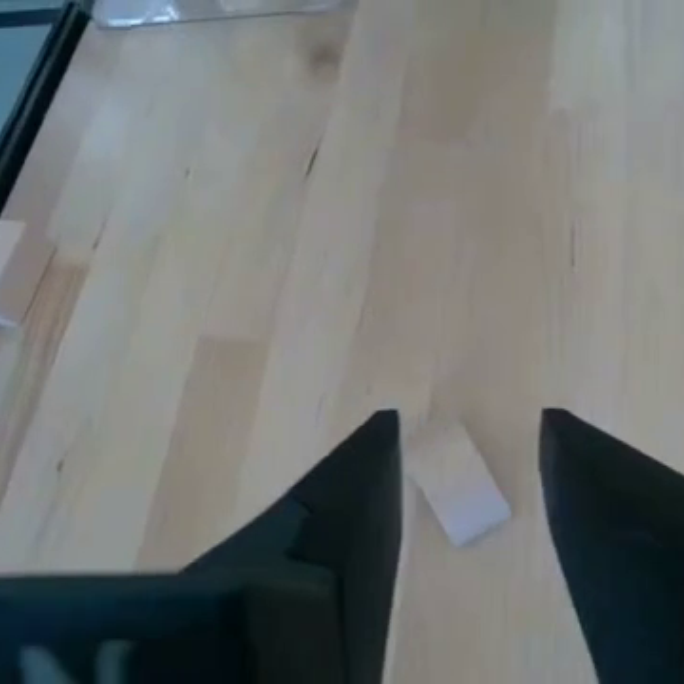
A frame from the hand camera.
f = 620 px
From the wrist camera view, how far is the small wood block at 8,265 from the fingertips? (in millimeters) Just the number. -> 393
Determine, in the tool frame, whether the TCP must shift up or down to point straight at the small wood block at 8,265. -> down
